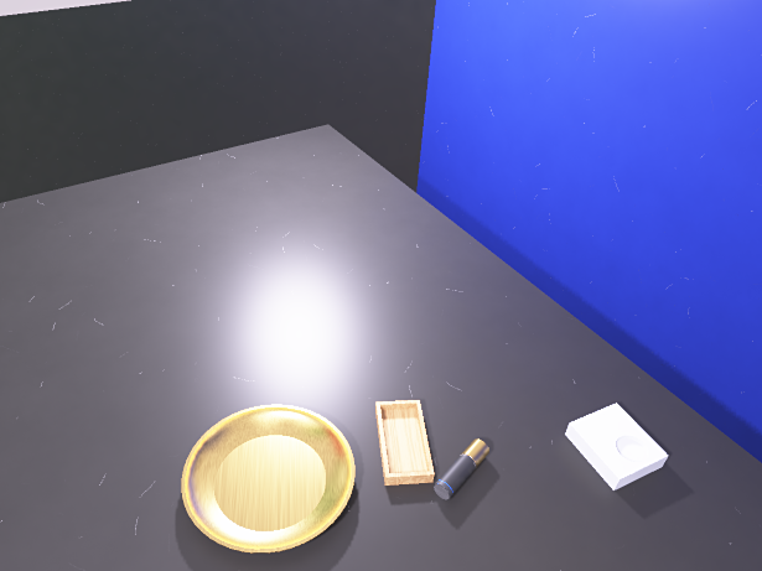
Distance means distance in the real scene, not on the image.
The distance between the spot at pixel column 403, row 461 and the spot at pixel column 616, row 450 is 20.0 cm.
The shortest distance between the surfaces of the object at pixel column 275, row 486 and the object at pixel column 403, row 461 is 2.7 cm.
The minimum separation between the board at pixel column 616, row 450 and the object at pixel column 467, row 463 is 8.7 cm.
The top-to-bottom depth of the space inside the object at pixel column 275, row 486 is 1.4 cm.
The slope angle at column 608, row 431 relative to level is 0°.
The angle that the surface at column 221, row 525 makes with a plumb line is 66°.
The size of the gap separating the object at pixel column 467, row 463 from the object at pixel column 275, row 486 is 7.1 cm.
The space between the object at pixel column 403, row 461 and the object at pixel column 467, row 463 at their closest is 0.5 cm.
